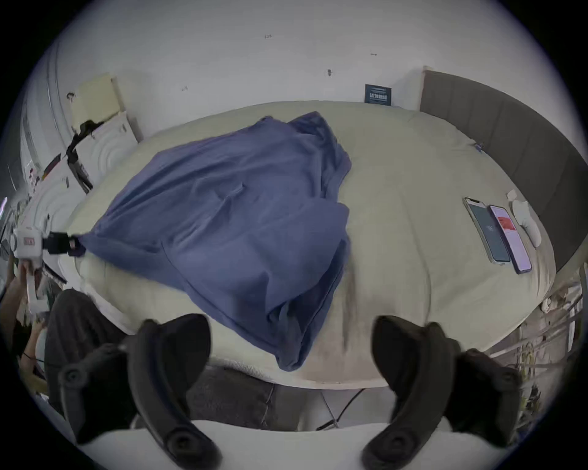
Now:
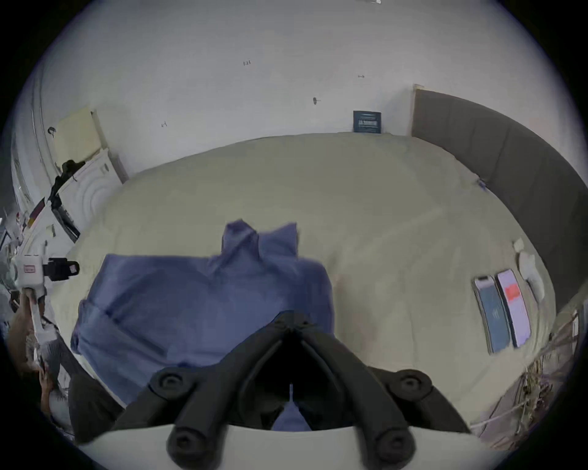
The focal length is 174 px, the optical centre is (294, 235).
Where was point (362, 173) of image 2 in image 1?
[366, 119]
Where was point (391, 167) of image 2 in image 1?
[392, 120]
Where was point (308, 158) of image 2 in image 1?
[322, 109]
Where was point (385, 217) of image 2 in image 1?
[381, 139]
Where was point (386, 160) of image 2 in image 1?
[388, 116]
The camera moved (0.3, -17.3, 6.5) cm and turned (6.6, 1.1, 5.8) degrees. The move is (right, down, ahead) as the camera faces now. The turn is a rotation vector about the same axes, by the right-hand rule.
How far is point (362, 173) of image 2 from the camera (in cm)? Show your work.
Same point in image 1: (366, 119)
Lens distortion: too large to triangulate
Depth ≈ 43.2 cm
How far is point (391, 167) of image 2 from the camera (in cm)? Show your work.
Same point in image 1: (392, 120)
Lens distortion: too large to triangulate
Depth ≈ 43.7 cm
